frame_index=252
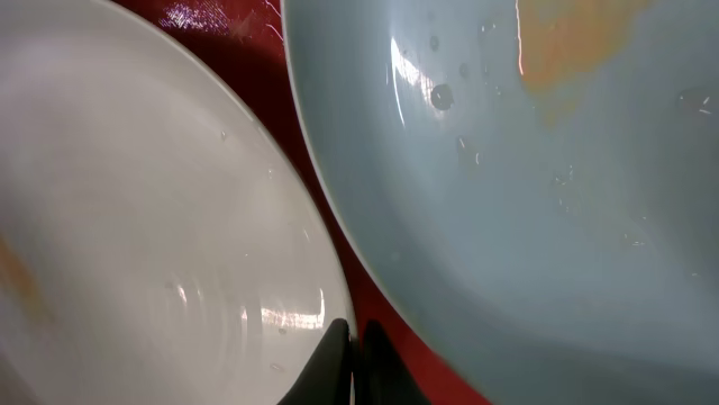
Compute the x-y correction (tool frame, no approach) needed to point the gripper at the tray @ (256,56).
Left 2.6 centimetres, up 6.6 centimetres

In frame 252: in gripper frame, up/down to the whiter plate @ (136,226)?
Up 1.6 centimetres

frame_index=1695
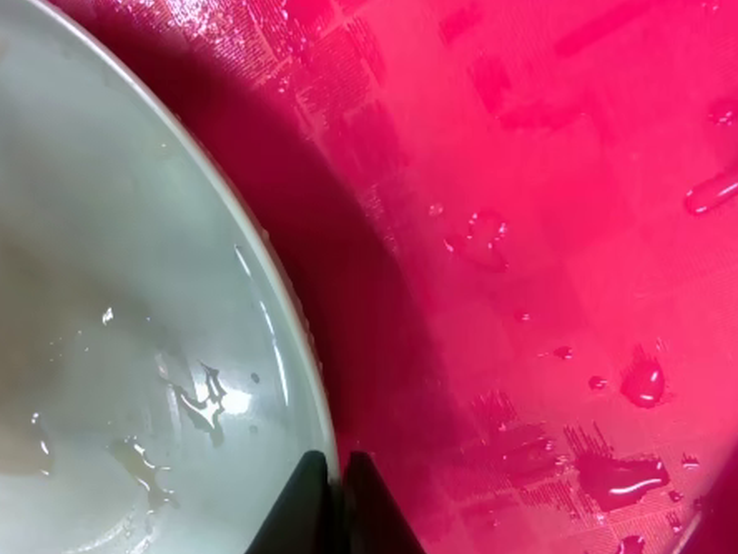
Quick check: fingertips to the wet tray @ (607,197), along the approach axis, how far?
0.8 centimetres

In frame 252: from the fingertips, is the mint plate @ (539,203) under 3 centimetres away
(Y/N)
N

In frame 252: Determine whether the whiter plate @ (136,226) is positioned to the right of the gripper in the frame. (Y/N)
N

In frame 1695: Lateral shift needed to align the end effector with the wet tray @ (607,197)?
Right 4.2 centimetres

